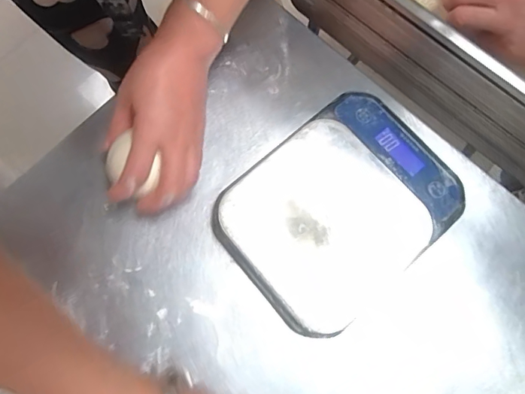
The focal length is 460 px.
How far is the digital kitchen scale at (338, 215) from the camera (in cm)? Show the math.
Edges: (413, 132), (256, 288)
Real size: about 20.3 cm
Size in pixels = sqrt((413 - 256)^2 + (288 - 132)^2) = 221 px
Distance from the camera = focal length * real size / size in pixels = 460 * 20.3 / 221 = 42.3 cm
